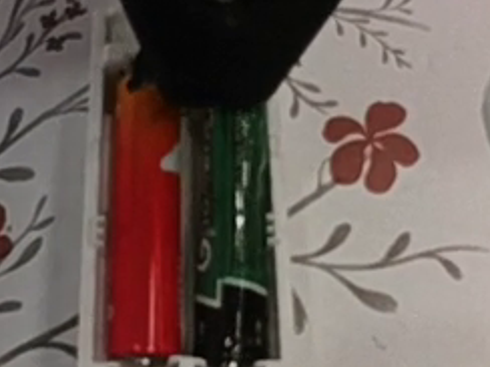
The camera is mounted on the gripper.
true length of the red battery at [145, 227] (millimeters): 38
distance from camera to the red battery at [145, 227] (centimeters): 9.2
